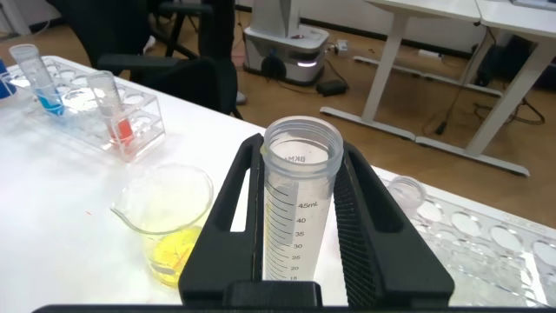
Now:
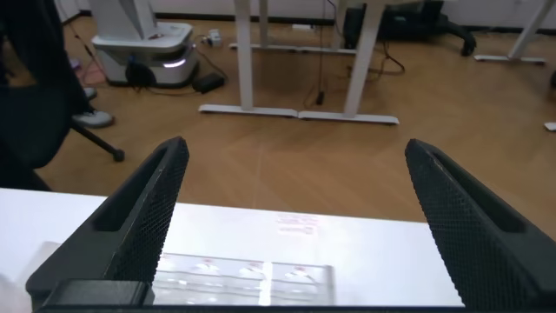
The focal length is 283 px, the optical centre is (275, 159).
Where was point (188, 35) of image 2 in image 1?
[324, 41]
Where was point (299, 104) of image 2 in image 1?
[417, 129]
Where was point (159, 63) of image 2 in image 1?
[294, 61]
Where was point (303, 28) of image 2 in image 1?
[430, 55]
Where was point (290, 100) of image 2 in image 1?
[408, 123]
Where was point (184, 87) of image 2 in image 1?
[308, 86]
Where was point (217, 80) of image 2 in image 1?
[340, 87]
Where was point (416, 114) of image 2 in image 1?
[552, 171]
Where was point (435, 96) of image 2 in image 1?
out of view
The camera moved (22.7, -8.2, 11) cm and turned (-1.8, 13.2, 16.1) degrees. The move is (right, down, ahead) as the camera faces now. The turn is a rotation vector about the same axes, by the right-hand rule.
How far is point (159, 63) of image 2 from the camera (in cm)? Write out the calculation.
In image 1: (294, 61)
Lens distortion: small
With the camera's turn undone = (294, 61) rotated by (1.8, -13.2, -16.1) degrees = (199, 57)
Shift in x = 199 - 159 = 40 px
Pixels from centre = 199 - 275 = -76 px
Depth = (focal length * move right - pixels from centre * move ahead) / shift = (283 * 22.7 - (-76) * 11) / 40 = (6424.1 - (-836)) / 40 = 7260.1 / 40 = 181.5 cm
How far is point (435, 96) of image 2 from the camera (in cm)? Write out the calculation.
In image 1: out of view, so can't triangulate
Estimated depth ~ 189.7 cm
